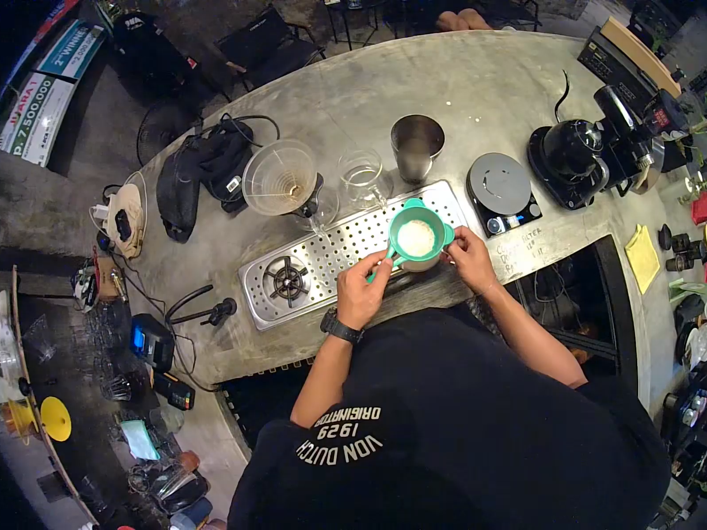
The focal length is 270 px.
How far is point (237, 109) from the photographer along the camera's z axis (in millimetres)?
665

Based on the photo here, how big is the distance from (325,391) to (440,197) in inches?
17.50

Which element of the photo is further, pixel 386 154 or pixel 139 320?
pixel 139 320

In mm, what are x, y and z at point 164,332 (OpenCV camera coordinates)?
(-554, 186, 630)

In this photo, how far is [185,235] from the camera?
65.7cm

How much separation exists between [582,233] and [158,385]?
4.242ft

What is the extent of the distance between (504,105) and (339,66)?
46.5 cm

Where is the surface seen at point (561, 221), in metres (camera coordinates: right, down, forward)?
(0.485, -0.107, 0.496)

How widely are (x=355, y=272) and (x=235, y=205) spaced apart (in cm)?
36.9

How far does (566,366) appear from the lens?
301 mm

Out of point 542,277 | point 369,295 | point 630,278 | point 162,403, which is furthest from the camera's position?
point 542,277

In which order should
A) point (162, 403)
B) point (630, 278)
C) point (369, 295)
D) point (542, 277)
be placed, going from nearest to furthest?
point (369, 295) < point (630, 278) < point (162, 403) < point (542, 277)

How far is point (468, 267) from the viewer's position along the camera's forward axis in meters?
0.401

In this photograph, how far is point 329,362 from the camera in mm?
388

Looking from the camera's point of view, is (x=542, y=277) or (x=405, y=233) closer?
(x=405, y=233)

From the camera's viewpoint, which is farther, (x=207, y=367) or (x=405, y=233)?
(x=207, y=367)

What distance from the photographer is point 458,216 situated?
0.540 m

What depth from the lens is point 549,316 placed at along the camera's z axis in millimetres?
1247

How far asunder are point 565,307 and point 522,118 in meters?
1.169

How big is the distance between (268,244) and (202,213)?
9.73 inches

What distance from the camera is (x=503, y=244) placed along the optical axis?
52.1 centimetres

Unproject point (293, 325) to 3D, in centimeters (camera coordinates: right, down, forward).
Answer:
(-13.4, 13.2, 58.5)

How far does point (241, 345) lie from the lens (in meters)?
0.610
